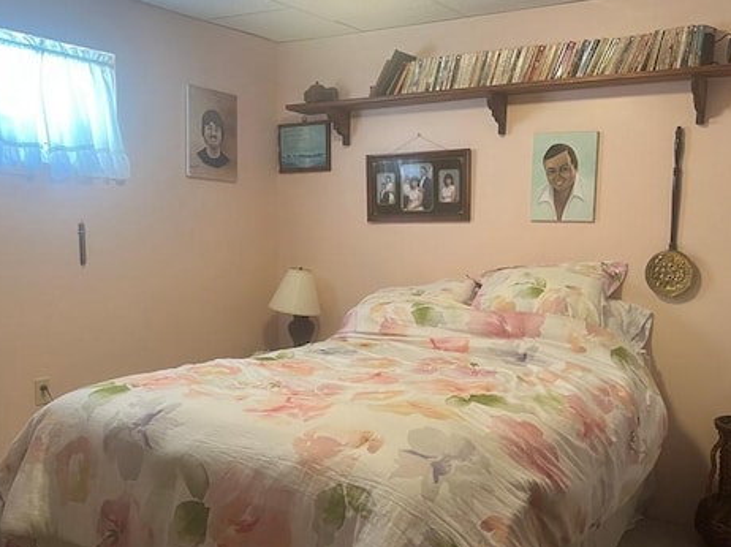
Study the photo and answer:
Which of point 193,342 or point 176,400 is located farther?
point 193,342

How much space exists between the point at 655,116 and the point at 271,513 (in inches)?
90.0

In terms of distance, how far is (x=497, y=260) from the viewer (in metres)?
3.46

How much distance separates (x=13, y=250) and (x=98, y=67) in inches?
34.1

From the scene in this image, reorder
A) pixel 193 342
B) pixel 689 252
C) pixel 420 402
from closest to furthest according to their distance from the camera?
pixel 420 402 → pixel 689 252 → pixel 193 342

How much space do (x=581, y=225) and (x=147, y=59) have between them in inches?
81.2

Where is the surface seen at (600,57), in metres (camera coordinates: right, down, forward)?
(0.96, -0.88, 3.09)

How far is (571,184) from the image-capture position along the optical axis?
3.24 metres

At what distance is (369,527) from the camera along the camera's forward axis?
153cm

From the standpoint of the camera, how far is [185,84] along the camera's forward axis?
360cm

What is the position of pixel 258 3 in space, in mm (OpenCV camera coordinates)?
(-468, -1180, 3334)

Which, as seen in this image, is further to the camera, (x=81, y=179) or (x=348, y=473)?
(x=81, y=179)

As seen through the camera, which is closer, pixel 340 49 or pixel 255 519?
pixel 255 519

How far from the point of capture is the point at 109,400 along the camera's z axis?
211 centimetres

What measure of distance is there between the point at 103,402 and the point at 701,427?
7.59ft

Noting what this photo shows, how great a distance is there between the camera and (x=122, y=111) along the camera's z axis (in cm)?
330

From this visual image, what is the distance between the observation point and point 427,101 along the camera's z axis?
11.8ft

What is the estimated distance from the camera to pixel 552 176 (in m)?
3.29

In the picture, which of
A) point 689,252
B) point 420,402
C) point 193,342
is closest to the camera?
point 420,402

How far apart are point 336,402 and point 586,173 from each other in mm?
1728

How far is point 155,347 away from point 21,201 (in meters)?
0.91

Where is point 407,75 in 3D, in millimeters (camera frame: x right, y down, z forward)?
(200, -942, 3601)

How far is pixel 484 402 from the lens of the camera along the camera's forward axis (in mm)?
2064
